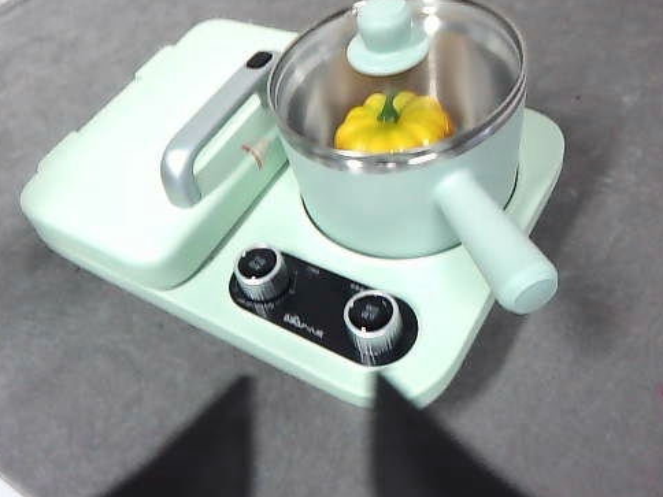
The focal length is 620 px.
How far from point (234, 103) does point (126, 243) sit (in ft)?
0.395

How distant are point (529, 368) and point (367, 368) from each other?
0.113 metres

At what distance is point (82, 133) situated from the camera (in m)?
0.493

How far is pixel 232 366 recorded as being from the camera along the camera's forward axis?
43.8 centimetres

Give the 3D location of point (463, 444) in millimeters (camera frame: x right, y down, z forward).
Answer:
(80, 118, 378)

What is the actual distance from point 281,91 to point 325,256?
0.112 metres

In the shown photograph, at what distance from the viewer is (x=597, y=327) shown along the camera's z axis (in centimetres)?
40.7

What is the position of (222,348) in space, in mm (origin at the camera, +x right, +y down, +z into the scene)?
(-80, 73, 449)

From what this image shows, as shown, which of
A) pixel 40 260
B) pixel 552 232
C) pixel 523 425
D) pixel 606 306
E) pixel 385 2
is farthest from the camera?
pixel 40 260

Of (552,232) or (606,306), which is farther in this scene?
(552,232)

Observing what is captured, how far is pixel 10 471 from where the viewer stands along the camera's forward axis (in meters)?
0.419

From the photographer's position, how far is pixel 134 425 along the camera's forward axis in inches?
16.69

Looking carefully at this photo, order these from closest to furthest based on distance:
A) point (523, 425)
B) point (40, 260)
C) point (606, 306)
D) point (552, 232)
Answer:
point (523, 425), point (606, 306), point (552, 232), point (40, 260)

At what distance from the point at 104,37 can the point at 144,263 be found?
46.8 cm

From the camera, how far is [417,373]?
0.353 metres

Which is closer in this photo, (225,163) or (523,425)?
(523,425)

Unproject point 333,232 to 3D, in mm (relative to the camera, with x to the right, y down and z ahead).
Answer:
(1, -11, 411)

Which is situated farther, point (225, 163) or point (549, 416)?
point (225, 163)

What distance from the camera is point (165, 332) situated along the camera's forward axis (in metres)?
0.467

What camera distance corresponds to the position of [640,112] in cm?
51.3

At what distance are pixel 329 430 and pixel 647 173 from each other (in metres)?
0.305

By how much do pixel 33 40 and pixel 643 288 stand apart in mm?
751

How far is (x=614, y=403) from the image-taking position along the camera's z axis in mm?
376
